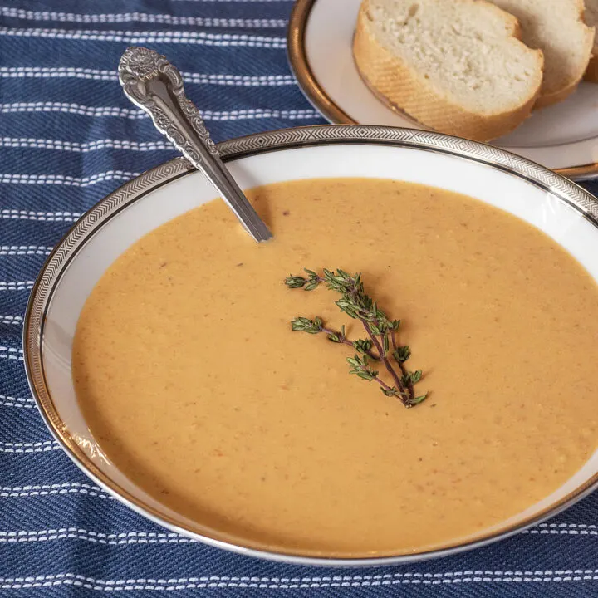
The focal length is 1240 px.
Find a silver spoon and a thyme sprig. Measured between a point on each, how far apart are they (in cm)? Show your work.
Silver spoon: at (183, 125), depth ≈ 46.1 cm
Thyme sprig: at (373, 328), depth ≈ 42.6 cm
Difference across the image ≈ 10.1 cm
Depth difference = 46.1 - 42.6 = 3.5 cm
Distance = √(difference across the image² + depth difference²) = √(10.1² + 3.5²) = 10.7 cm
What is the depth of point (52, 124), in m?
0.545
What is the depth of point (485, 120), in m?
0.517
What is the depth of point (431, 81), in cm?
52.6
